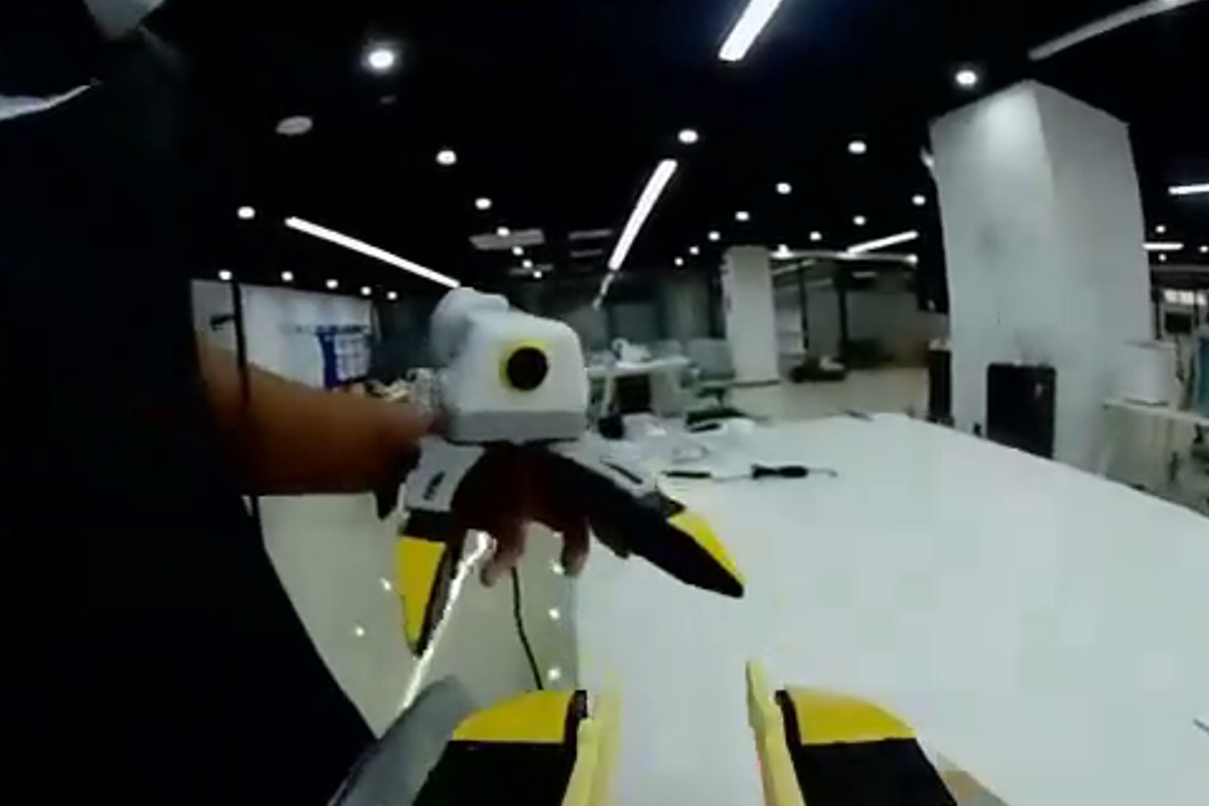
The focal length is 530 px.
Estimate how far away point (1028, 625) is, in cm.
54.3
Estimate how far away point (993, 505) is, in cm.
95.1
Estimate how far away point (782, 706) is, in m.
0.10
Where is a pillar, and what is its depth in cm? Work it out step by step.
Location: (749, 270)
Edge pixels: (746, 247), (754, 380)
Span in pixels = sqrt((754 - 746)^2 + (380 - 247)^2) = 133 px
Physical span ≈ 165.3 cm
Depth = focal length * physical span / span in pixels = 530 * 165.3 / 133 = 658.7 cm
